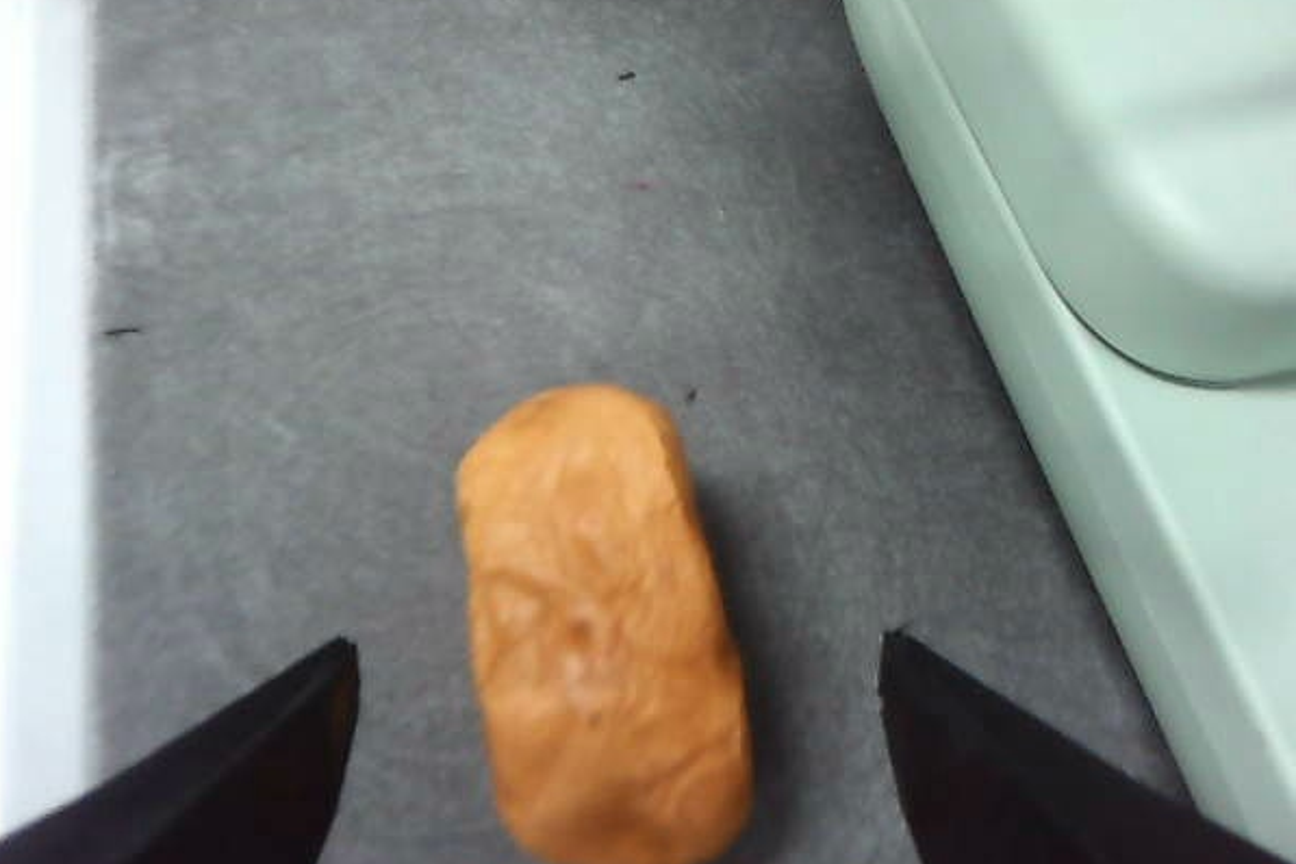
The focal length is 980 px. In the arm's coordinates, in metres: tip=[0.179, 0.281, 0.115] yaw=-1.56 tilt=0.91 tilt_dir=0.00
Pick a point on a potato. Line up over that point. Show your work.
Potato: pixel (604, 654)
Spot straight below the gripper: (615, 757)
Offset right in the picture: about -0.002 m
Offset up in the picture: about 0.016 m
Picture right, in the arm's axes = (cos(yaw), sin(yaw)) = (cos(-1.56), sin(-1.56)) = (0.011, -1.000)
Picture up, in the arm's axes = (-sin(yaw), cos(yaw)) = (1.000, 0.011)
Move = offset right * picture right + offset up * picture up = -0.002 * (0.011, -1.000) + 0.016 * (1.000, 0.011) = (0.016, 0.002) m
Target = tip + move = (0.179, 0.281) + (0.016, 0.002) = (0.195, 0.283) m
Distance to move = sqrt(0.016^2 + 0.002^2) = 0.016 m
Lined up to begin with (within 0.02 m)? 0.016 < 0.02, so yes
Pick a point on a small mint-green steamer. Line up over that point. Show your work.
Small mint-green steamer: pixel (1082, 72)
Spot straight below the gripper: (615, 757)
Offset right in the picture: about 0.083 m
Offset up in the picture: about 0.113 m
Picture right, in the arm's axes = (cos(yaw), sin(yaw)) = (cos(-1.56), sin(-1.56)) = (0.011, -1.000)
Picture up, in the arm's axes = (-sin(yaw), cos(yaw)) = (1.000, 0.011)
Move = offset right * picture right + offset up * picture up = 0.083 * (0.011, -1.000) + 0.113 * (1.000, 0.011) = (0.114, -0.082) m
Target = tip + move = (0.179, 0.281) + (0.114, -0.082) = (0.293, 0.199) m
Distance to move = sqrt(0.114^2 + (-0.082)^2) = 0.140 m
Lined up to begin with (within 0.02 m)? 0.140 >= 0.02, so no
